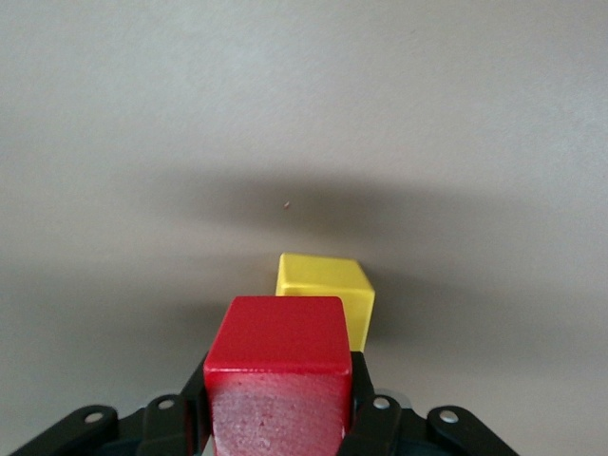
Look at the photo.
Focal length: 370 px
1. what depth is the point at <538, 245> at
Answer in centimetres. Reply in plain English.
The depth is 24.1 centimetres.
2. If I'm looking through this camera, how far away is the point at <34, 234> (centimetres)? Reply in plain English.
Its depth is about 21.4 centimetres.
3. Give a pixel on a red block, and its distance along the optical axis in centimetres. (Use "N/A" if it's out of view.)
<276, 371>, 12.1 centimetres
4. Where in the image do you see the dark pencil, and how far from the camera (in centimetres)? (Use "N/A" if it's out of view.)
N/A
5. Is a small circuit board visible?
no
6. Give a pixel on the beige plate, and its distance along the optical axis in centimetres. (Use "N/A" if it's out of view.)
N/A
